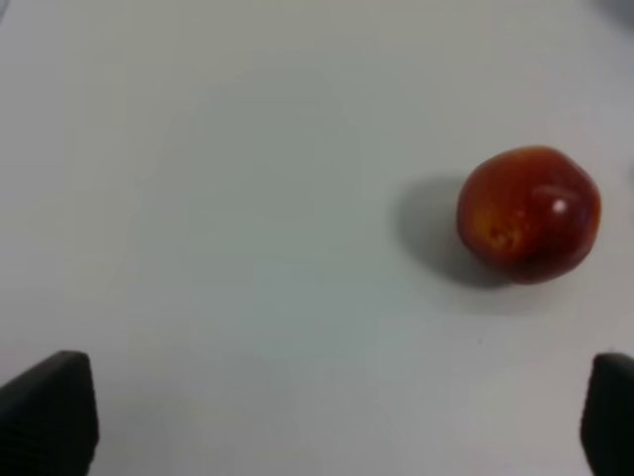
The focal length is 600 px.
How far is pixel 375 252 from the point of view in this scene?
0.368m

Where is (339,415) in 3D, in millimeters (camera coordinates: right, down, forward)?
(9, 93, 323)

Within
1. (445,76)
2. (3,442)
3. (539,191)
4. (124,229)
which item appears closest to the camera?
(3,442)

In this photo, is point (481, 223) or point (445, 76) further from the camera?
point (445, 76)

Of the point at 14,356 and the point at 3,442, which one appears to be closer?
the point at 3,442

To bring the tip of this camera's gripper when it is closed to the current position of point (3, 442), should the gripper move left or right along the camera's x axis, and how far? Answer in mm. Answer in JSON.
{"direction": "left", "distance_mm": 51}

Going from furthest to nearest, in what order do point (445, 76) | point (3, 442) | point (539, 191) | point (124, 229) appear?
point (445, 76) → point (124, 229) → point (539, 191) → point (3, 442)

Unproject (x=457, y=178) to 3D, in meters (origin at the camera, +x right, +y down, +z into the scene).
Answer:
(0.088, -0.041, 0.393)

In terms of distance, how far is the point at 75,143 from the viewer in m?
0.399

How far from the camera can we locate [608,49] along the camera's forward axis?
0.449 metres

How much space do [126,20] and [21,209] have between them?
0.170 m

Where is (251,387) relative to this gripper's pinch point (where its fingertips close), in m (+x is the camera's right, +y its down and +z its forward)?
(-0.042, 0.049, 0.205)

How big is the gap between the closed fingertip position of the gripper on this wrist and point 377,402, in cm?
21.2

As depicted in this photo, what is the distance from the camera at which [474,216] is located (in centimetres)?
32.7

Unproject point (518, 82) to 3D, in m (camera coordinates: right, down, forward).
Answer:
(0.140, -0.113, 0.432)

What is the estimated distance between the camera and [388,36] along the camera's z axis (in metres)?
0.452

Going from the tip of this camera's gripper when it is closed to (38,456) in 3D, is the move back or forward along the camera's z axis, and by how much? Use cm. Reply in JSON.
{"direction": "back", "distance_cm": 2.3}

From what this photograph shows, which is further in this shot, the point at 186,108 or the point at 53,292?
the point at 186,108

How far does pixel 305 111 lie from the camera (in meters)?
0.417

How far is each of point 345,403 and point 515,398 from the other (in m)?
0.093

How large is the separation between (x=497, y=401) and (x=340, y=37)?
28.0 centimetres

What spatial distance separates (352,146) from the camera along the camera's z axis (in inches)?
15.90

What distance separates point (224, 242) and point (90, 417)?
250mm

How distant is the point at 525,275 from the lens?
0.328 m

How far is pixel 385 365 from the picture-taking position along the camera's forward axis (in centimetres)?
33.6

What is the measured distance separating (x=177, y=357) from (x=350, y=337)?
3.82 inches

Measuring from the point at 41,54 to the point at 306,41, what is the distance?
19.1 cm
